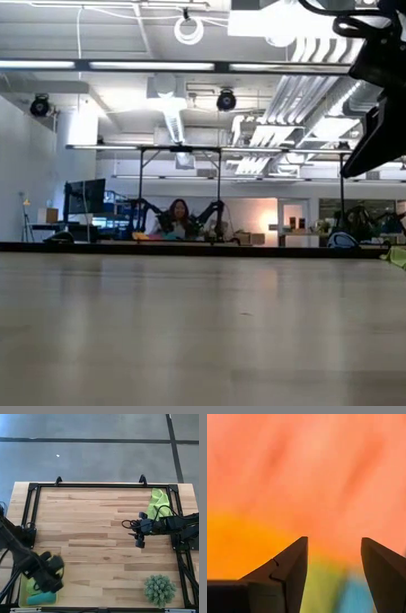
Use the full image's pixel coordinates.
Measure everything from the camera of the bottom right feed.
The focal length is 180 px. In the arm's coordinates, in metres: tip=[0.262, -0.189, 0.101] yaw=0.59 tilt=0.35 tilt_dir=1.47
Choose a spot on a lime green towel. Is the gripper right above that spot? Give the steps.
Lime green towel: at (326, 591)
Where the gripper would land: (310, 523)
Gap right in the image ~ 0.020 m
Gap up in the image ~ -0.090 m
Image right, in the arm's axes = (cos(yaw), sin(yaw)) = (cos(0.59), sin(0.59)) = (0.831, 0.556)
Image up, in the arm's axes = (-sin(yaw), cos(yaw)) = (-0.556, 0.831)
Move = gap right * image right + gap up * image up = 0.020 * (0.831, 0.556) + (-0.090) * (-0.556, 0.831) = (0.067, -0.064) m
New position = tip + move = (0.262, -0.189) + (0.067, -0.064) = (0.329, -0.253) m
Length of the move = sqrt(0.067**2 + (-0.064)**2) = 0.093 m
Lined up (within 0.02 m)? 0.093 >= 0.02, so no
